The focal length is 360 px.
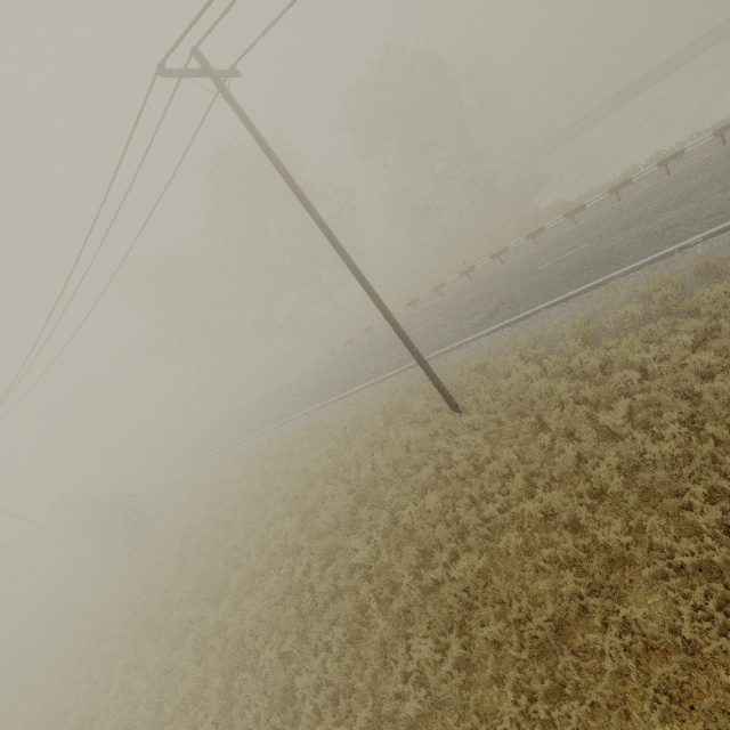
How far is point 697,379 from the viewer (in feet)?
26.5

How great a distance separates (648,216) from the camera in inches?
577

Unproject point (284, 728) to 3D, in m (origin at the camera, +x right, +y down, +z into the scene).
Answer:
(-1.70, 7.69, 7.72)

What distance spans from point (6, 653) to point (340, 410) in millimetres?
23792

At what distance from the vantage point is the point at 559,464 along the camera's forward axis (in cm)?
841

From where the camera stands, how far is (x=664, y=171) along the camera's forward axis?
1758cm

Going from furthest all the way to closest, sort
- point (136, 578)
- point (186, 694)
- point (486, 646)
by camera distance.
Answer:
point (136, 578)
point (186, 694)
point (486, 646)

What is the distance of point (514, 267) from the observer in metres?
19.3

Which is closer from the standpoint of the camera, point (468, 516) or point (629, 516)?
point (629, 516)

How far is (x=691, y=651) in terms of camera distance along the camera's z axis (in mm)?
5078

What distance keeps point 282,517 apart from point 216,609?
343cm

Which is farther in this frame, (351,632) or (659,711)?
(351,632)

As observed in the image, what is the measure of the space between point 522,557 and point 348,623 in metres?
4.36

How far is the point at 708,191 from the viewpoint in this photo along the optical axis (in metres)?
13.3

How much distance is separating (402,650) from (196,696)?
675 cm

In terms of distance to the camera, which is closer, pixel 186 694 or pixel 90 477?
pixel 186 694

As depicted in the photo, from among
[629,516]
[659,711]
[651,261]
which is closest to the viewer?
[659,711]
